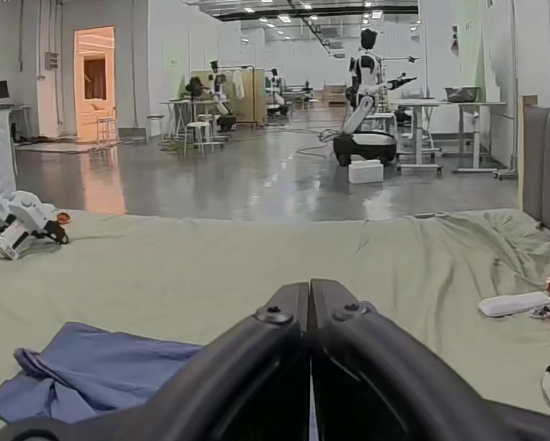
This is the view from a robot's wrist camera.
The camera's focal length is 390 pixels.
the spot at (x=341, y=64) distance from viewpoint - 7.69 m.
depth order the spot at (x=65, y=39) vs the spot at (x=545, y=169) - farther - The spot at (x=65, y=39).
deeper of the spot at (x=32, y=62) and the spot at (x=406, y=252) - The spot at (x=32, y=62).
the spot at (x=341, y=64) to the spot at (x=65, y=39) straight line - 5.86 m.
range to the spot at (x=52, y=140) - 6.99 m.
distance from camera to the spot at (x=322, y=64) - 7.71 m.
